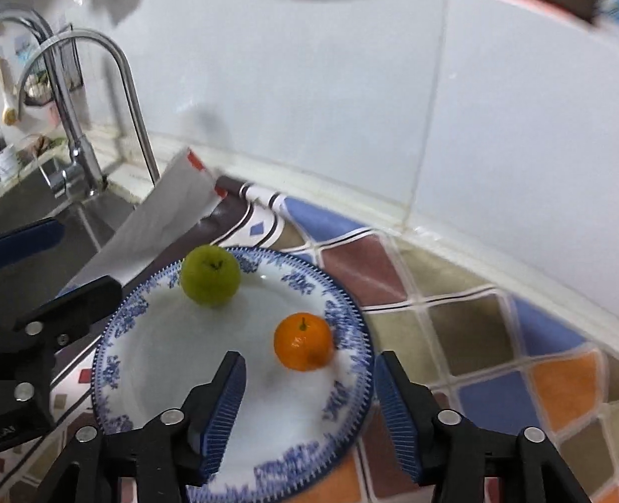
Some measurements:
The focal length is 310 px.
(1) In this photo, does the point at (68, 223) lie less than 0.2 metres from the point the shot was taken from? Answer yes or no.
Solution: no
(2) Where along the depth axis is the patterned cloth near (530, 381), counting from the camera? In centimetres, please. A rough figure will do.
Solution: 19
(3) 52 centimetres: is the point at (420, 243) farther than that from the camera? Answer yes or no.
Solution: no
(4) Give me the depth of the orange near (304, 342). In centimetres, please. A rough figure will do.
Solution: 19
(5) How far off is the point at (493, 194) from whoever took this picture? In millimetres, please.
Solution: 192
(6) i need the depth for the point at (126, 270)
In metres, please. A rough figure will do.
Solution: 0.27
